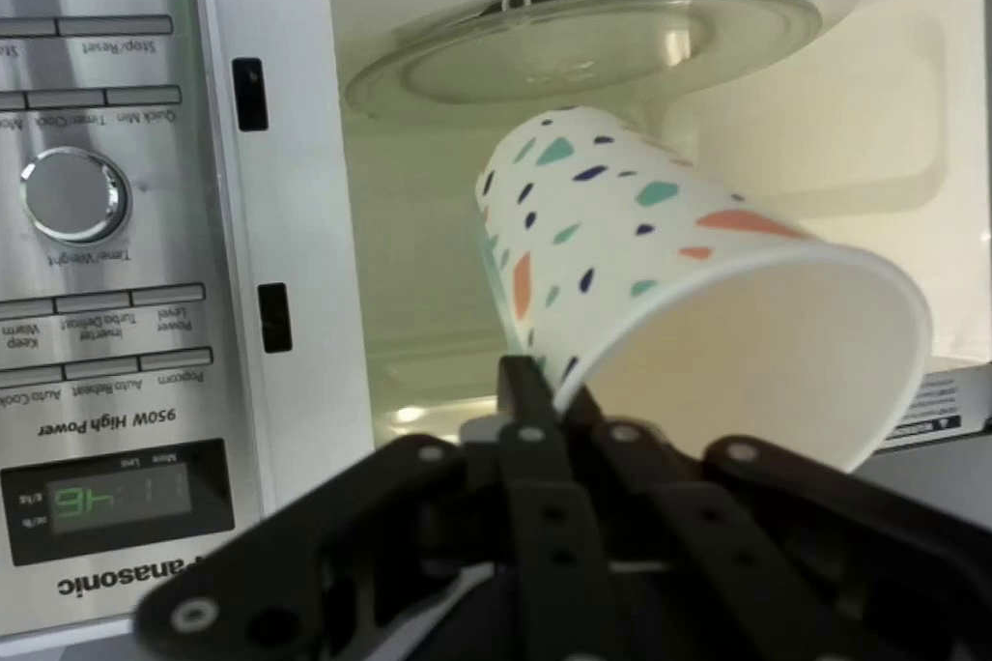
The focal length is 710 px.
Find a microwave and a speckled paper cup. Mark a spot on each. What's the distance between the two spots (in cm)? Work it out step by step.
Microwave: pixel (302, 213), depth ~ 27.0 cm
Speckled paper cup: pixel (621, 216), depth ~ 16.6 cm
Gap across the image ~ 9.1 cm
Depth gap = 27.0 - 16.6 = 10.4 cm
Total distance = sqrt(gap across the image**2 + depth gap**2) = sqrt(9.1**2 + 10.4**2) = 13.8 cm
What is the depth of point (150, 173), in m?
0.224
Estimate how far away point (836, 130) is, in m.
0.438
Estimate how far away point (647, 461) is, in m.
0.118
